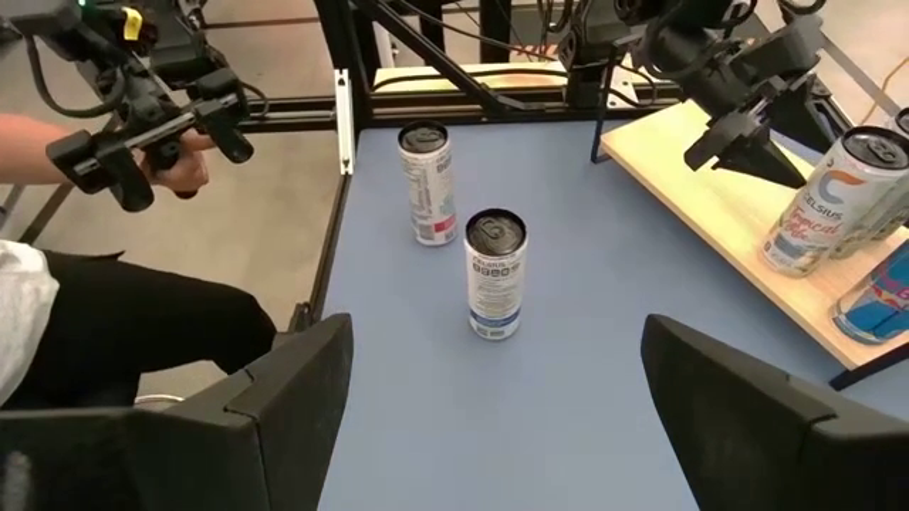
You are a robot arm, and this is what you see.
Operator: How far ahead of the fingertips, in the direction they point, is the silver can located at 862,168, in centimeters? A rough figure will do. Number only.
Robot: 28
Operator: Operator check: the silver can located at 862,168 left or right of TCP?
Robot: right
